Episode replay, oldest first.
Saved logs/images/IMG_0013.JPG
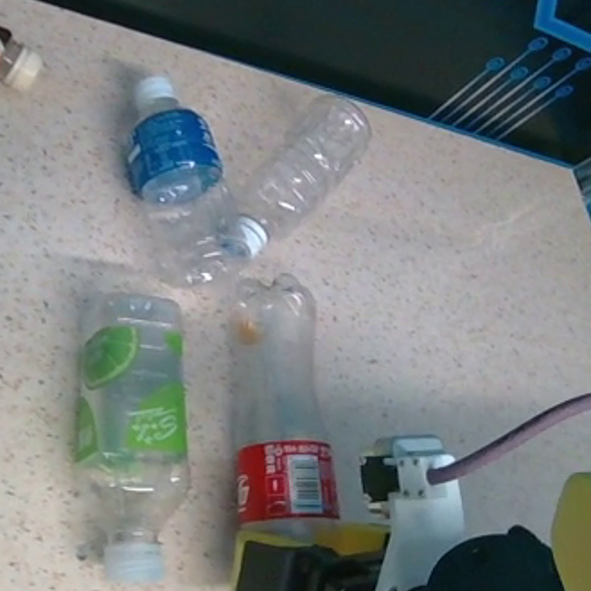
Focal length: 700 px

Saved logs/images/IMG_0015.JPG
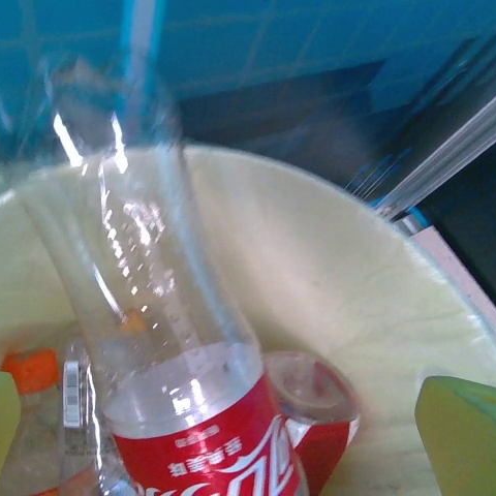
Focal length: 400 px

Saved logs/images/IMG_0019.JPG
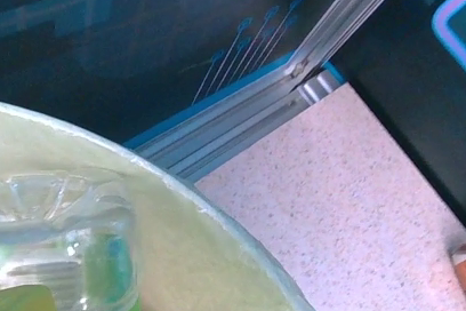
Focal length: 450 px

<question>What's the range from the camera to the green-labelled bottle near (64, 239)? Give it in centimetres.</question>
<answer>13.0 centimeters</answer>
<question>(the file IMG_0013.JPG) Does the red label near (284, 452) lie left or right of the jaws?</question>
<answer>Right</answer>
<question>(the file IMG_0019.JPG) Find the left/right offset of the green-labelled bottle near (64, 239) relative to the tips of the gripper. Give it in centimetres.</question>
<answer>Left 5.9 centimeters</answer>
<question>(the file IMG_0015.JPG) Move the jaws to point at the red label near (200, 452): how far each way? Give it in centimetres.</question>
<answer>Left 0.5 centimeters, then down 3.9 centimeters</answer>
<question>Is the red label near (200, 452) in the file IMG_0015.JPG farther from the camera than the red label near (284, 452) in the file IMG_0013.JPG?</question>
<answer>No</answer>
